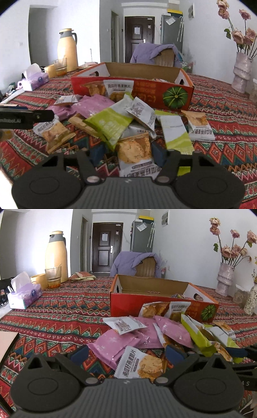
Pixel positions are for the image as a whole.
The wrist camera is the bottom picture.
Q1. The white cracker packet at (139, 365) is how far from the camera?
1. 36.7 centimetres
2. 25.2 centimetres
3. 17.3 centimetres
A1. 3. 17.3 centimetres

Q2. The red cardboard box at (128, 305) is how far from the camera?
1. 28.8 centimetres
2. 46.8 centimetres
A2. 1. 28.8 centimetres

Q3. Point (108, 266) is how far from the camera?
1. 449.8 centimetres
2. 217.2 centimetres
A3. 1. 449.8 centimetres

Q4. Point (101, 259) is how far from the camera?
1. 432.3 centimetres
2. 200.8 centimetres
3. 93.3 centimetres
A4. 1. 432.3 centimetres

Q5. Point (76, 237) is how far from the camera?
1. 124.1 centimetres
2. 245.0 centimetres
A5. 2. 245.0 centimetres

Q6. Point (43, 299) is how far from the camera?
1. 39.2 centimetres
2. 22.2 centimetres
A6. 1. 39.2 centimetres

